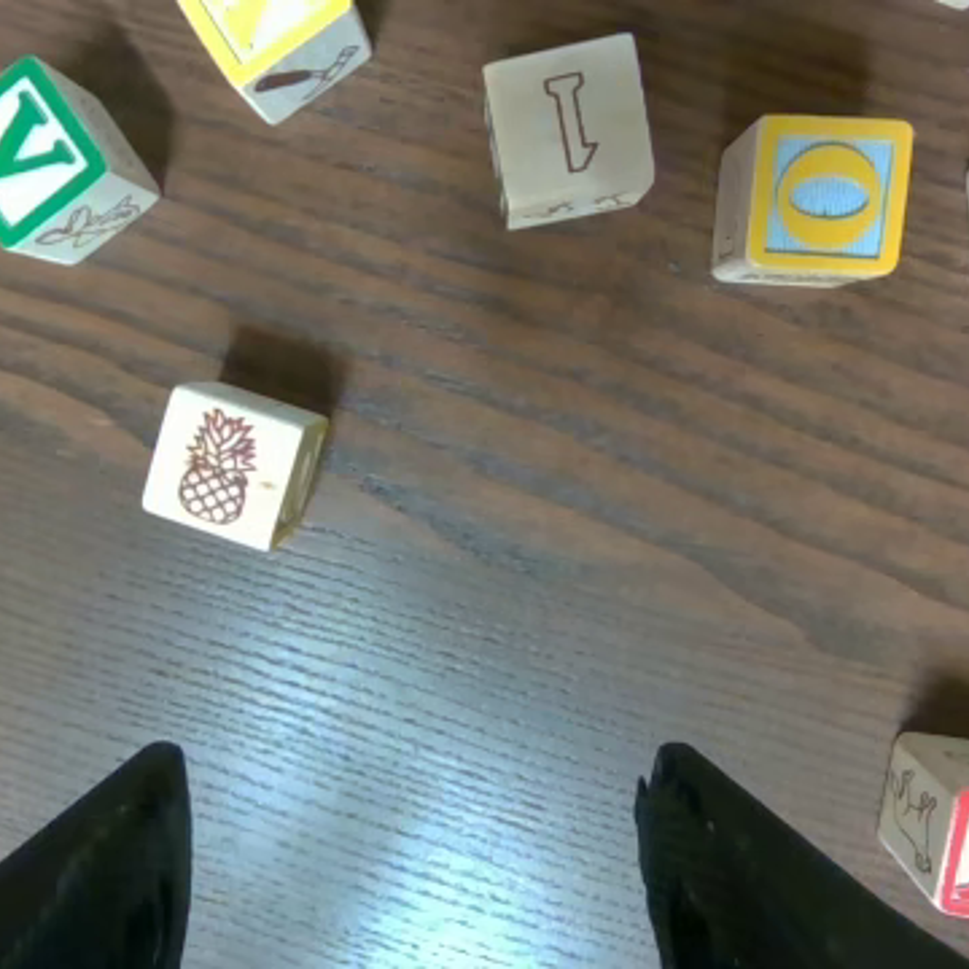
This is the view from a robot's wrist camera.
| in-plane offset from the gripper axis to the block @ (33, 149) | Left 7.8 cm, up 5.5 cm. |
| the block @ (33, 149) offset from the gripper tips along pointing direction | 12.5 cm. |
